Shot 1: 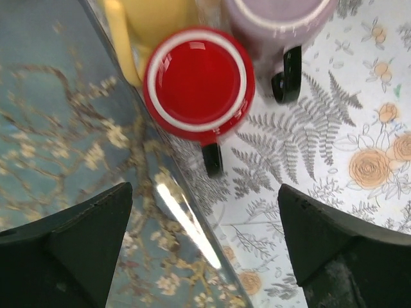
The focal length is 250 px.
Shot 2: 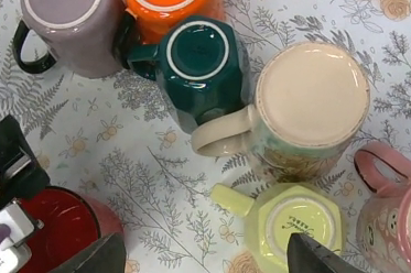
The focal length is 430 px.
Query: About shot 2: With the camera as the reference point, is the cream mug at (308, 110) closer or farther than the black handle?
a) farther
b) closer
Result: b) closer
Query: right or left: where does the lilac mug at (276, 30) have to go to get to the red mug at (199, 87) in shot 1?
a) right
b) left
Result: b) left
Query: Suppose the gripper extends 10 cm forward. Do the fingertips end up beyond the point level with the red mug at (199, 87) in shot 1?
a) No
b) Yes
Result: b) Yes
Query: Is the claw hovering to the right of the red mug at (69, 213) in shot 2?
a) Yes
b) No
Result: a) Yes
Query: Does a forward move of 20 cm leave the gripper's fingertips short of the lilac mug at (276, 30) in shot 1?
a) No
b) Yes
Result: a) No
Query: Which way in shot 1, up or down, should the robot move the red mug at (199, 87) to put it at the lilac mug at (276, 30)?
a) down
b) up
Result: b) up
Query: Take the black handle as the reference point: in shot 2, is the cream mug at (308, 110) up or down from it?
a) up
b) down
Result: b) down
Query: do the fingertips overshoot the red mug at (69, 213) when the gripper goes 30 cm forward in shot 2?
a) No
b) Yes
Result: b) Yes
